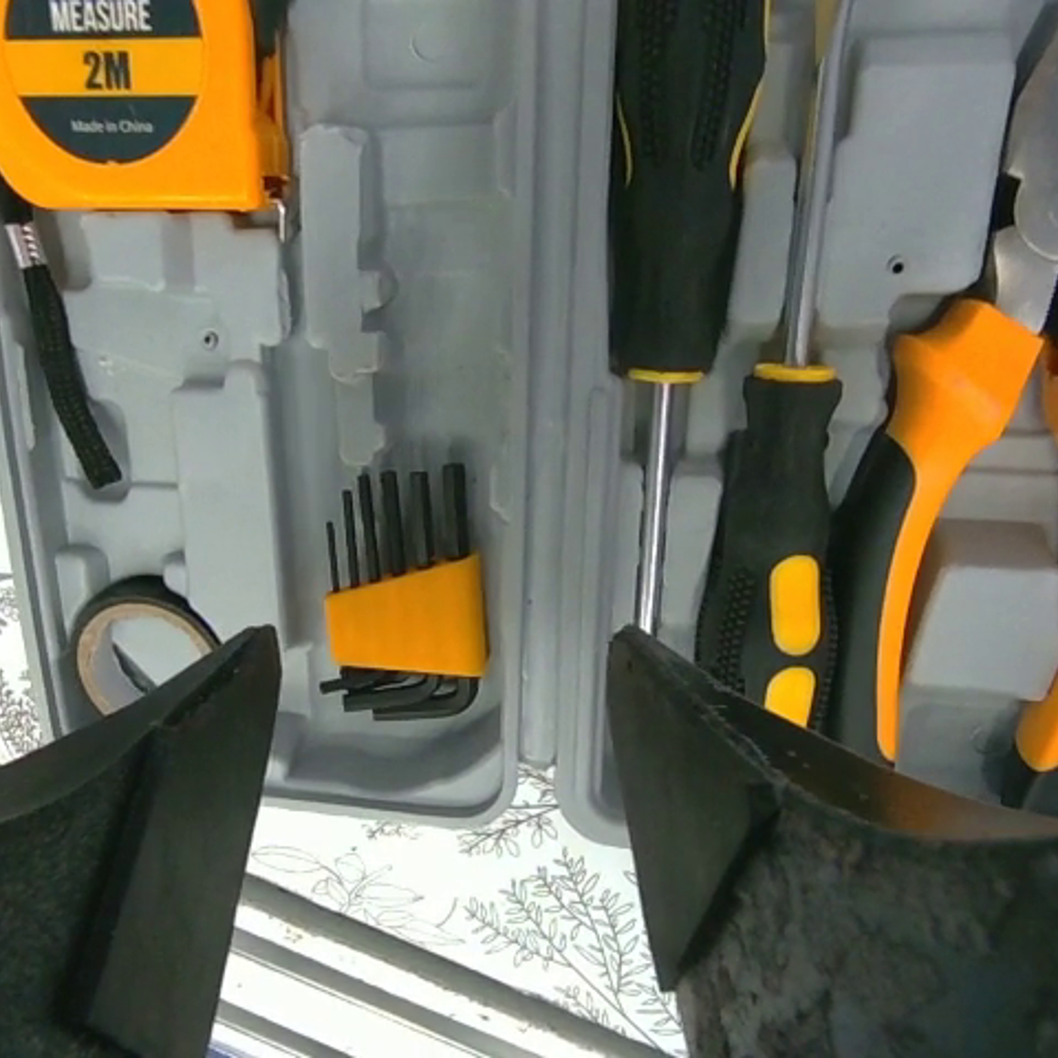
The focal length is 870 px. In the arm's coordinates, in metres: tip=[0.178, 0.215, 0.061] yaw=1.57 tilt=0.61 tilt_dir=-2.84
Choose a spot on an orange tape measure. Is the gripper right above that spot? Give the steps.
Orange tape measure: pixel (128, 100)
Spot straight below the gripper: (487, 561)
Gap right in the picture ≈ -0.067 m
Gap up in the picture ≈ 0.095 m
Picture right, in the arm's axes = (cos(yaw), sin(yaw)) = (cos(1.57), sin(1.57)) = (0.001, 1.000)
Picture up, in the arm's axes = (-sin(yaw), cos(yaw)) = (-1.000, 0.001)
Move = gap right × picture right + gap up × picture up = -0.067 × (0.001, 1.000) + 0.095 × (-1.000, 0.001) = (-0.095, -0.067) m
Goal = tip + move = (0.178, 0.215) + (-0.095, -0.067) = (0.083, 0.148) m
Length of the move = √((-0.095)² + (-0.067)²) = 0.116 m
Lined up (within 0.02 m)? 0.116 ≥ 0.02, so no
